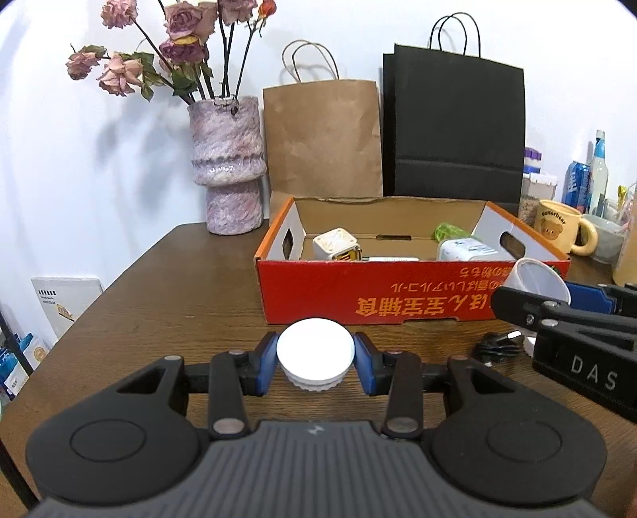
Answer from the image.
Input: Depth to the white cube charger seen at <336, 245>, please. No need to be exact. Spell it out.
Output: thirty-three centimetres
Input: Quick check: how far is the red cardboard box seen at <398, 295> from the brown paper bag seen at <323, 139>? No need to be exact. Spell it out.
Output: thirty-four centimetres
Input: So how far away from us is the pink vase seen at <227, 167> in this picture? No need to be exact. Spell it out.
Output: forty-five centimetres
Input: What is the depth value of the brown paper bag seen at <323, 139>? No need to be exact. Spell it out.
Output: forty-nine centimetres
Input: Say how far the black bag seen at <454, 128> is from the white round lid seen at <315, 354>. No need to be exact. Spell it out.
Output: forty-six centimetres
